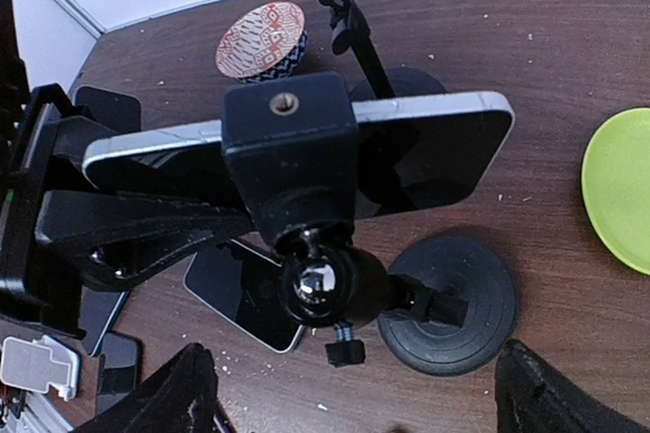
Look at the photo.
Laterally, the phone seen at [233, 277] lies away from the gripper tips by 113 mm left.
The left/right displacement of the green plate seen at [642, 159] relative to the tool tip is 257 mm right.
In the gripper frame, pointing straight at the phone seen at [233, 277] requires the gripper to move down.
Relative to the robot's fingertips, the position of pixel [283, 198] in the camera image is higher.
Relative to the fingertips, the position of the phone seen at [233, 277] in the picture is higher.
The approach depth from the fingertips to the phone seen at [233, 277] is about 212 mm.
